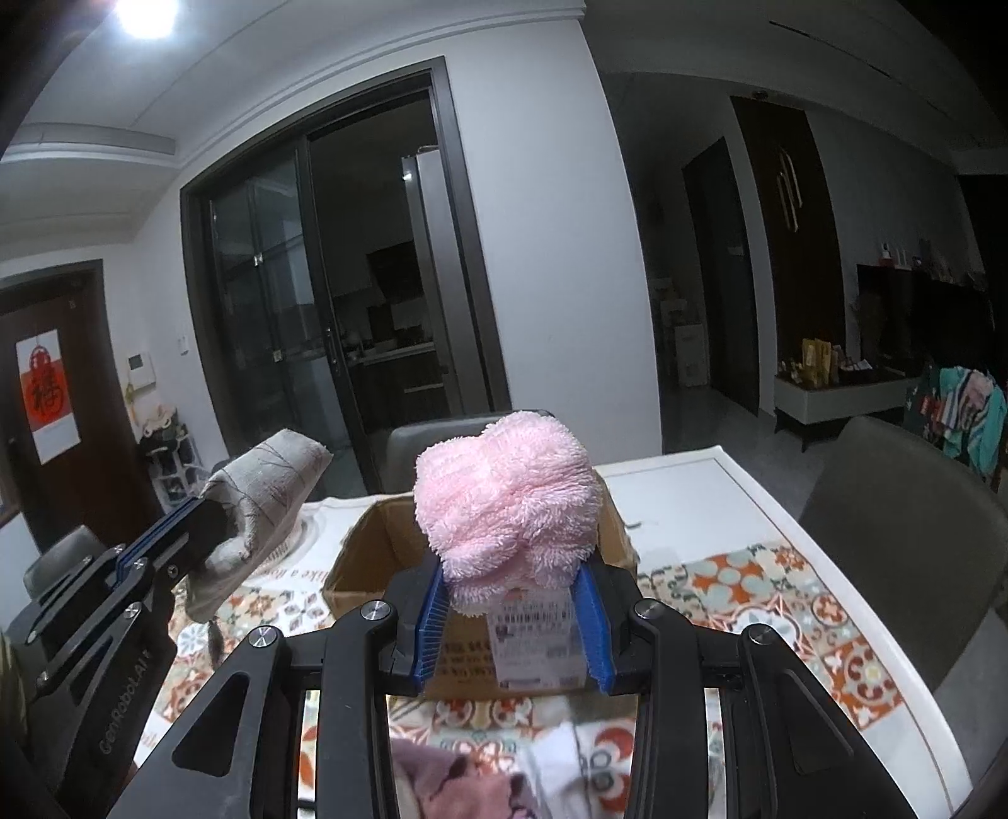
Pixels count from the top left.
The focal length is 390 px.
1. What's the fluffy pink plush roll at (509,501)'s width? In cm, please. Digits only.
5
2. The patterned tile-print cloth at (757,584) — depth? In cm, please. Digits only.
34
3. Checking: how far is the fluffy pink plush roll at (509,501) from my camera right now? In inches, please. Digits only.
4
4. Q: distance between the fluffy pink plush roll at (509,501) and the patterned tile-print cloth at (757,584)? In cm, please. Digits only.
39
